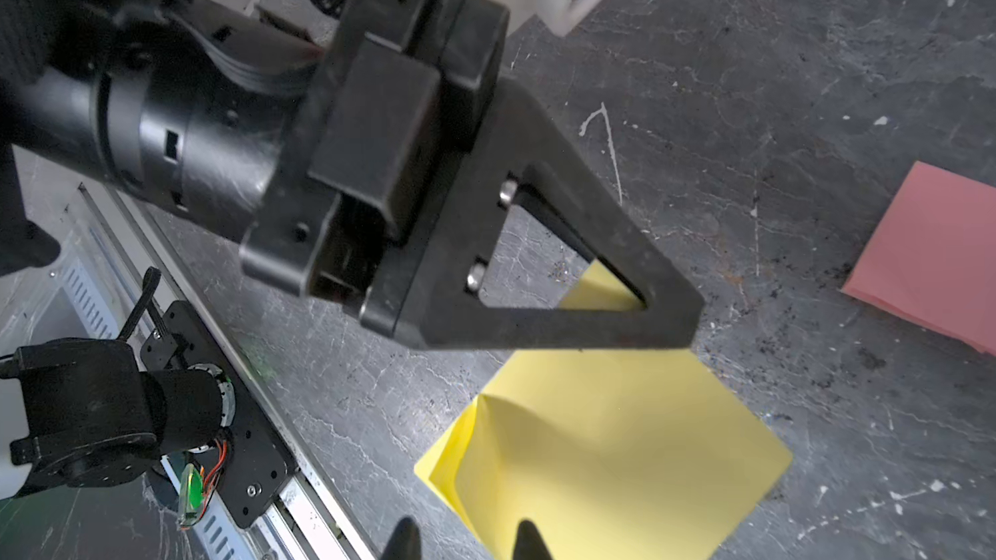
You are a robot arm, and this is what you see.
### If each half of the frame held a separate inventory, which half's inventory, right or left, would contain the pink page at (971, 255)?
right

### In a sideways sweep starting at the far left edge of the camera view, does the gripper line up with the pink page before or after its current spot?
after

